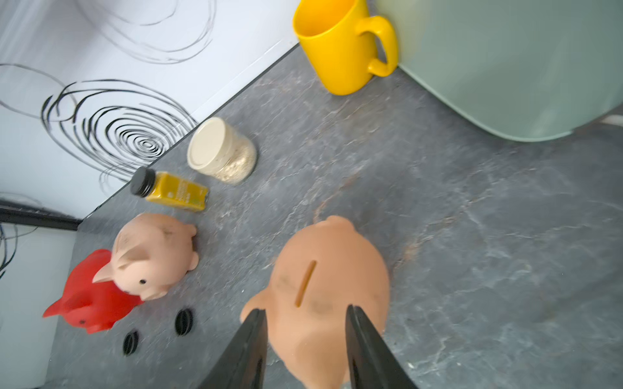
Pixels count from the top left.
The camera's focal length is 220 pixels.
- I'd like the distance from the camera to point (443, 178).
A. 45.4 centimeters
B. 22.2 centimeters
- B. 22.2 centimeters
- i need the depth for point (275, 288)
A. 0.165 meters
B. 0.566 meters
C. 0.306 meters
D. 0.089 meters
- A. 0.165 meters
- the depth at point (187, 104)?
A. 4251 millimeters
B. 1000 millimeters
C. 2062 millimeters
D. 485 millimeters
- D. 485 millimeters
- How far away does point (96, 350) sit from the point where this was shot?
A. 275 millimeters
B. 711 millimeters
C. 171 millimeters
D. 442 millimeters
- D. 442 millimeters
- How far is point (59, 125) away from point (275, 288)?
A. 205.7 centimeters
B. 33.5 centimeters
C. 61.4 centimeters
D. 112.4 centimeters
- C. 61.4 centimeters
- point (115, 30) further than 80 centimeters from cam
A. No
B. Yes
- A. No
